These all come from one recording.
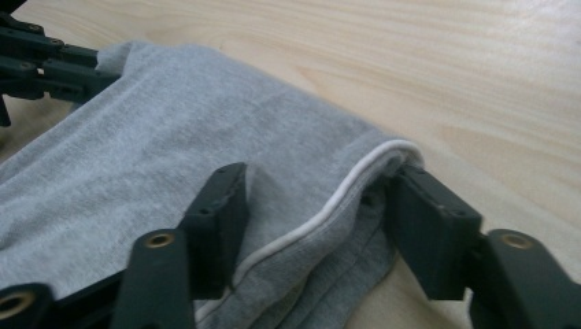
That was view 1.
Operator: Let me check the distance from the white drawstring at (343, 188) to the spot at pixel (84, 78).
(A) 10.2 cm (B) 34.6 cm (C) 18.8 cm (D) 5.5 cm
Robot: (C) 18.8 cm
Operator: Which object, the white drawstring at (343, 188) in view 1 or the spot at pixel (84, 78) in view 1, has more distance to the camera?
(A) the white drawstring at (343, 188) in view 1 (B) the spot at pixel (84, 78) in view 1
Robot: (B) the spot at pixel (84, 78) in view 1
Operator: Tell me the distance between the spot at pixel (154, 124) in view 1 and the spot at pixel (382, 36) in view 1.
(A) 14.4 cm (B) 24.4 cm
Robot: (A) 14.4 cm
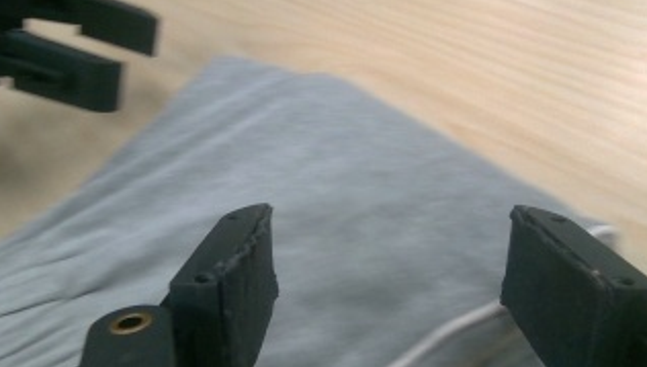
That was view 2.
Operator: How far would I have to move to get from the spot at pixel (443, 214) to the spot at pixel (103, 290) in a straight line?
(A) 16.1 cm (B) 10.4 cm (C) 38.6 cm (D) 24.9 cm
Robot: (A) 16.1 cm
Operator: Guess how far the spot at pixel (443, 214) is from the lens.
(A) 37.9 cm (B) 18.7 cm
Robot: (B) 18.7 cm
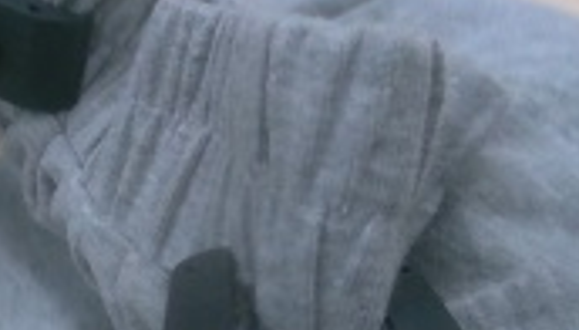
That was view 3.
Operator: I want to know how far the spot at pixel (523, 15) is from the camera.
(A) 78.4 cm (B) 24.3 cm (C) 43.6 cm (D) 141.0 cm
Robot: (B) 24.3 cm
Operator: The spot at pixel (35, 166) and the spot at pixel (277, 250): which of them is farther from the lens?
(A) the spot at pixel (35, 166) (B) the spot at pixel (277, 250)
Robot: (A) the spot at pixel (35, 166)
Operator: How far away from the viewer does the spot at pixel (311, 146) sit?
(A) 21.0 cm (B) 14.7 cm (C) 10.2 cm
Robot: (C) 10.2 cm
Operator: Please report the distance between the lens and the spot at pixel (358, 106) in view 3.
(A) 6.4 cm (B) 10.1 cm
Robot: (B) 10.1 cm
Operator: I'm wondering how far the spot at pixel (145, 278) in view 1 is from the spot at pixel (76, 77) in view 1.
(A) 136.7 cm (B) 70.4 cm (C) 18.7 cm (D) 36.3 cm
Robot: (C) 18.7 cm
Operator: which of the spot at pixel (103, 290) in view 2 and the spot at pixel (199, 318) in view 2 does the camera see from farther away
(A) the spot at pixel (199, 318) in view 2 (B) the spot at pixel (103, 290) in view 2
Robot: (B) the spot at pixel (103, 290) in view 2
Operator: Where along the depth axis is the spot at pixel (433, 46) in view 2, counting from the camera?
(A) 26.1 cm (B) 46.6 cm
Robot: (A) 26.1 cm
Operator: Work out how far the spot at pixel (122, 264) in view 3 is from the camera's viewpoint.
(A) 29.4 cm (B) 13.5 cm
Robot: (B) 13.5 cm
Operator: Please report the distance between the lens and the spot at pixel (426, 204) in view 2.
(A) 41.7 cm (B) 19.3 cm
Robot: (B) 19.3 cm
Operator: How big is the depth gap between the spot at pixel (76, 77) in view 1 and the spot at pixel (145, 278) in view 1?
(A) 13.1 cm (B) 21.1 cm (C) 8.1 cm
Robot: (A) 13.1 cm
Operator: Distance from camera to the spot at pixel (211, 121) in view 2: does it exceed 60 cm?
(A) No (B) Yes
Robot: (A) No
